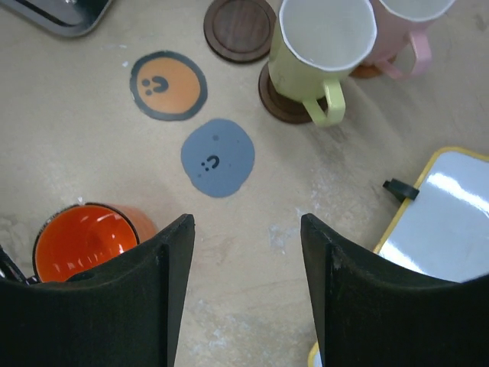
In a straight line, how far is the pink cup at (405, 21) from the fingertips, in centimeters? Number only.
23.3

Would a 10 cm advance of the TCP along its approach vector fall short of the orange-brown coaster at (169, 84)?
Yes.

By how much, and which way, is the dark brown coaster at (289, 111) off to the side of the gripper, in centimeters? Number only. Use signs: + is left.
-4.8

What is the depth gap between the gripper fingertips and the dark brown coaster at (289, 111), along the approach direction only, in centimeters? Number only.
21.0

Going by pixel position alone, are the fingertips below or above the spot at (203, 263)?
Above.

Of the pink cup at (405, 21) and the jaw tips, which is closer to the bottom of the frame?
The jaw tips.

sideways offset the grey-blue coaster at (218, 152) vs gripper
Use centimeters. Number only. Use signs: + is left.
3.5

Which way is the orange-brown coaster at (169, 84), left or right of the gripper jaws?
left

